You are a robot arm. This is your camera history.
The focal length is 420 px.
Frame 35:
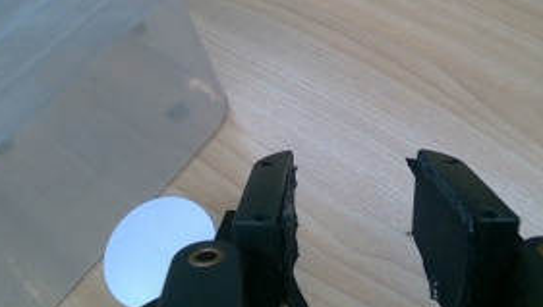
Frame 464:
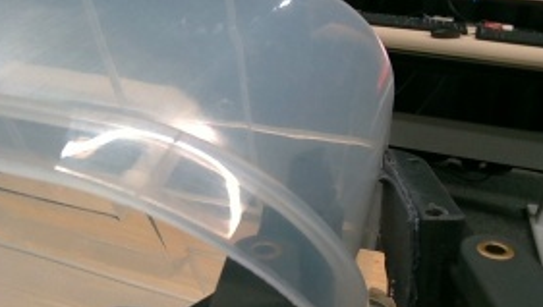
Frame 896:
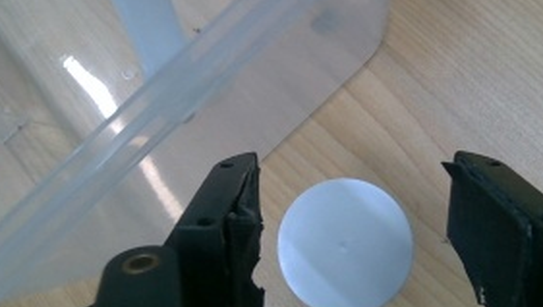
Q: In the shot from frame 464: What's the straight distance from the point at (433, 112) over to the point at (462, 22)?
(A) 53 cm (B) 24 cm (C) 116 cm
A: A
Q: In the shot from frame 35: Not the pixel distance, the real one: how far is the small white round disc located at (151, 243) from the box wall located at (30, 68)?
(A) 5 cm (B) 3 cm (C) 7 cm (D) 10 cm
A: C
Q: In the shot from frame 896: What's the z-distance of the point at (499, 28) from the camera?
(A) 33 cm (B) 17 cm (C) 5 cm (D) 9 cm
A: B
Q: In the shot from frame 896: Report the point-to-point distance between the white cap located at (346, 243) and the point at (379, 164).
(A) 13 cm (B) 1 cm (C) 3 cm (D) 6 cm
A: D
